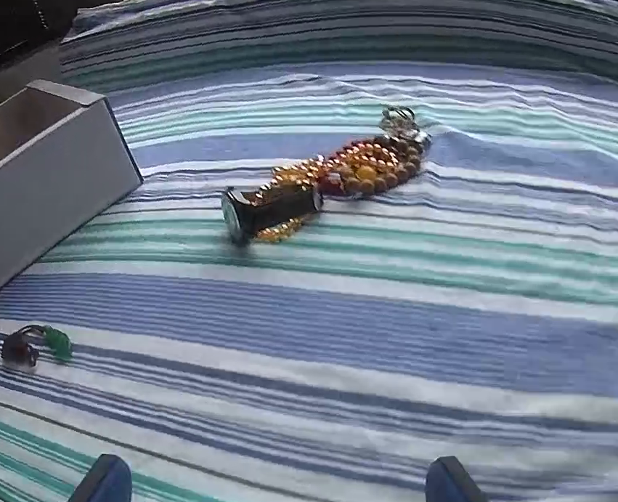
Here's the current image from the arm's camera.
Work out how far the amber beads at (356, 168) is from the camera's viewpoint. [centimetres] 35.0 cm
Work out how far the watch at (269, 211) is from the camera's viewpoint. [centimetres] 31.2 cm
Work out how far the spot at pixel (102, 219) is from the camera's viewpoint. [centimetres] 39.0 cm
